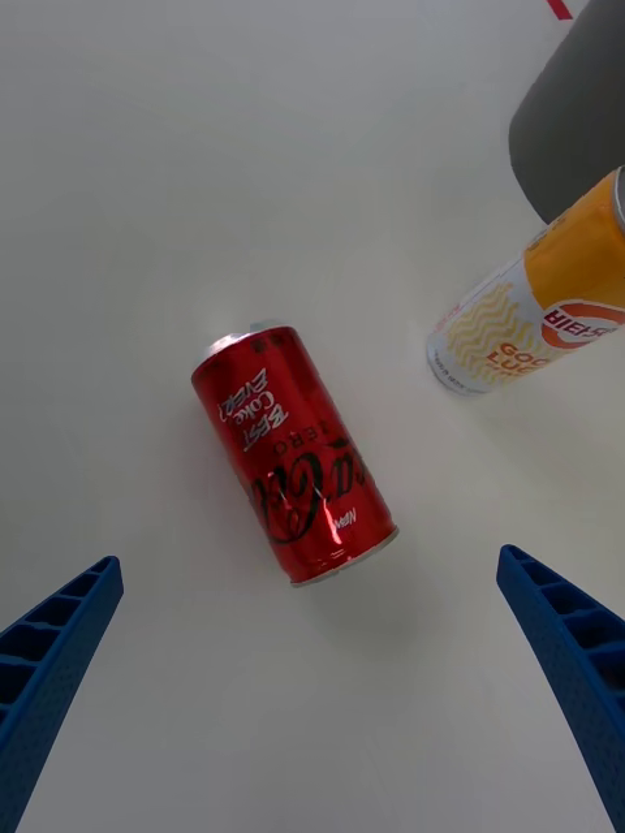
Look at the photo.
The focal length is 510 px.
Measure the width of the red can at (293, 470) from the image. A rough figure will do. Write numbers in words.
Two inches
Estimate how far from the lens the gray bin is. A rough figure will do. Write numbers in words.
Twelve inches
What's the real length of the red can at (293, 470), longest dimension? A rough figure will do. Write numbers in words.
Four inches
